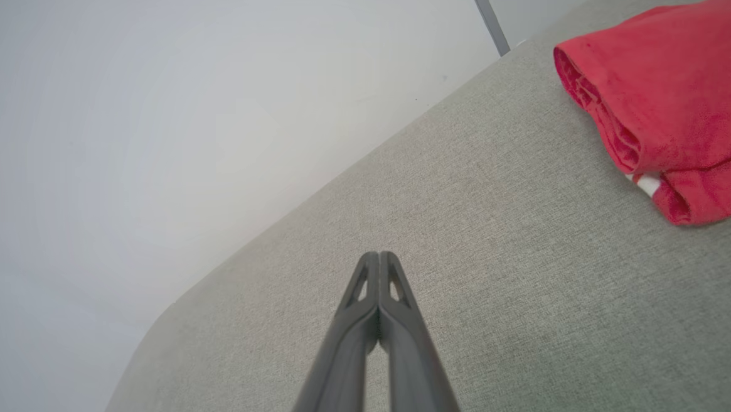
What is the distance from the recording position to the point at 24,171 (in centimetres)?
65.2

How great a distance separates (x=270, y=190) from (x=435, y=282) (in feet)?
1.872

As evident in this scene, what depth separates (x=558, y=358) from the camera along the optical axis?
0.147 m

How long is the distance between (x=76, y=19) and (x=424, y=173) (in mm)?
613

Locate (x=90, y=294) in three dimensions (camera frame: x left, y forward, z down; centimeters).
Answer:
(75.9, 85.8, 24.5)

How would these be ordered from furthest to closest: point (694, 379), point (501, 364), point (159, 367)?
point (159, 367) > point (501, 364) > point (694, 379)

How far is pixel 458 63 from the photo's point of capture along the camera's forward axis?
564 mm

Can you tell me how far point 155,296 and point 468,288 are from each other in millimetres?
963

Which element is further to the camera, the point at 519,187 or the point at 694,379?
the point at 519,187

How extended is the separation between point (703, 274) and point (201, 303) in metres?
0.576

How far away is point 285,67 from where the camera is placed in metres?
0.569

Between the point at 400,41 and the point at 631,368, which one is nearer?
the point at 631,368

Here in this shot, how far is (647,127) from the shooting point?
155mm

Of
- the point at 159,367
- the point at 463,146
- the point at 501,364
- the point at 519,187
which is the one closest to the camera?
the point at 501,364

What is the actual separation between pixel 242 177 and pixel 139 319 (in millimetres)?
606

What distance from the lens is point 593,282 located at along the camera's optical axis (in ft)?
0.511

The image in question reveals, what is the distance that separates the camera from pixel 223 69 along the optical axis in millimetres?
567

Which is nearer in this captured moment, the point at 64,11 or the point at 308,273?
the point at 308,273

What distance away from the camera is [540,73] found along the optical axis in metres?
0.297

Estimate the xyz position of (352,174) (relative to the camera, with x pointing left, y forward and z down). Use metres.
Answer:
(0.018, 0.424, -0.042)

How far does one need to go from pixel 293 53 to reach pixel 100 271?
2.408 feet

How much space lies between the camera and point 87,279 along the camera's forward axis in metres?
0.813

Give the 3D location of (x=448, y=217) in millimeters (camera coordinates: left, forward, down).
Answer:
(-66, 246, 9)
